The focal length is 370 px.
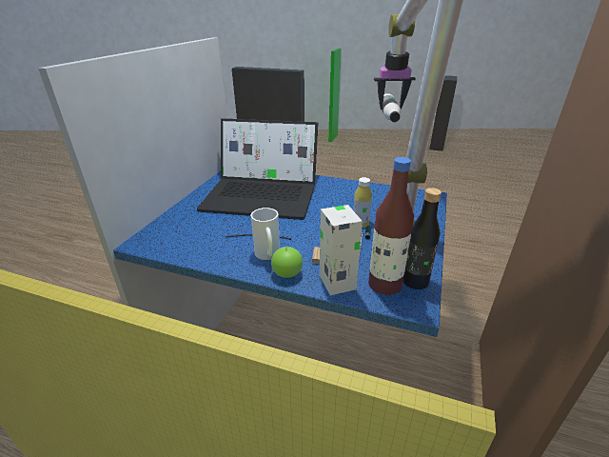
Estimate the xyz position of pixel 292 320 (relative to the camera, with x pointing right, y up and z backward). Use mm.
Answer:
(-52, -405, -1634)

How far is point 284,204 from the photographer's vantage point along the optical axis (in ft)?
3.79

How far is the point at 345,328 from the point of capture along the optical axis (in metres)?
1.59

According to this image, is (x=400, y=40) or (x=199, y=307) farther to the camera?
(x=199, y=307)

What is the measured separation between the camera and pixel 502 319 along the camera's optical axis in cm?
123.5

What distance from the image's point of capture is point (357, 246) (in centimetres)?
76.9

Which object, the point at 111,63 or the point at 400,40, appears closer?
the point at 111,63

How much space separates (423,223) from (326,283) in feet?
0.81

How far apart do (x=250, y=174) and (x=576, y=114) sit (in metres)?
0.95

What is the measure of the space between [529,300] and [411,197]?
0.44 m

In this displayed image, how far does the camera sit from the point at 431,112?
81.1 centimetres

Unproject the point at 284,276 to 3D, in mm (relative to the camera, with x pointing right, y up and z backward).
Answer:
(-47, -110, -850)

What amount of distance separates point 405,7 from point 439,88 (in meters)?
0.29

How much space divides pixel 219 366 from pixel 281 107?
2276mm

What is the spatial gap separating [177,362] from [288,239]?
62.3 centimetres

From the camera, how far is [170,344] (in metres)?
0.39

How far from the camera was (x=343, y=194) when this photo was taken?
4.053 feet

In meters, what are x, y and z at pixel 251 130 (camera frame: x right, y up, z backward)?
(-0.181, 0.334, -1.267)

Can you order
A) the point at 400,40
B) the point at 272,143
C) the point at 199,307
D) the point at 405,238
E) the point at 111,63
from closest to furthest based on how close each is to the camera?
the point at 405,238 < the point at 111,63 < the point at 400,40 < the point at 272,143 < the point at 199,307

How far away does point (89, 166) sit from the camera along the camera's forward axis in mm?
862

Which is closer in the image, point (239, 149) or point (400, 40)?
point (400, 40)

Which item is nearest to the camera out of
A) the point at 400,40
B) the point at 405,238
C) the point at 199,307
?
the point at 405,238

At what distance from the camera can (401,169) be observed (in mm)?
687
